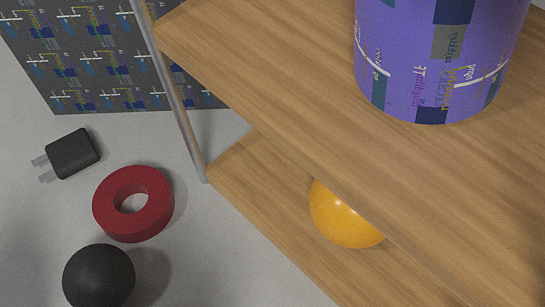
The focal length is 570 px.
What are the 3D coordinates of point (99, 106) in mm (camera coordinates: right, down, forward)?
(-177, -48, 582)

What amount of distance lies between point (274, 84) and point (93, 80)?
277 mm

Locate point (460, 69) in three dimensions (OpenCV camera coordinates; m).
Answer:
(0.088, -0.039, 0.265)

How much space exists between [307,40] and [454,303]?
230 millimetres

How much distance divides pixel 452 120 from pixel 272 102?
0.328 ft

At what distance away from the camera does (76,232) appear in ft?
1.690

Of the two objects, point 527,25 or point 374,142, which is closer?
point 374,142

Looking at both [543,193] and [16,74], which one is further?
[16,74]

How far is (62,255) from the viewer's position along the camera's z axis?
503 millimetres

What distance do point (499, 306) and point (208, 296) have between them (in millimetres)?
272

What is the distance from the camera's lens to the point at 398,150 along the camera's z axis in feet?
0.985

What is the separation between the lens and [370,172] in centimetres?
29.4

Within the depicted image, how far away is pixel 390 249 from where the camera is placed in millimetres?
458

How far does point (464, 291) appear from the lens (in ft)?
0.859

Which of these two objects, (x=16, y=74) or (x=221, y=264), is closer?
(x=221, y=264)

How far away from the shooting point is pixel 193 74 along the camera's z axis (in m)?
0.363

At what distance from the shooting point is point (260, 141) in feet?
1.740
